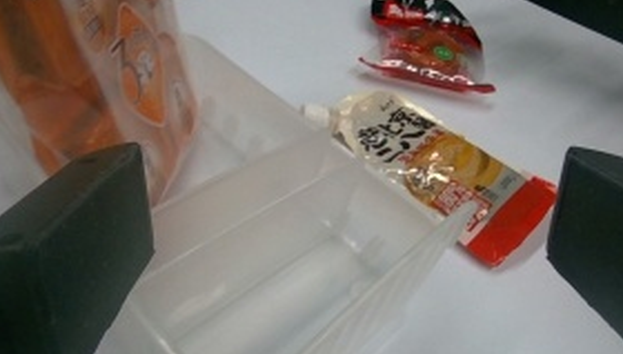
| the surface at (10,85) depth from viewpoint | 16 centimeters |
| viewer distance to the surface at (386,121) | 36 centimeters |
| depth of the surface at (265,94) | 28 centimeters |
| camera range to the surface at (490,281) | 27 centimeters |
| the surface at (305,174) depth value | 25 centimeters |
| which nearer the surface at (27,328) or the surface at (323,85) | the surface at (27,328) |
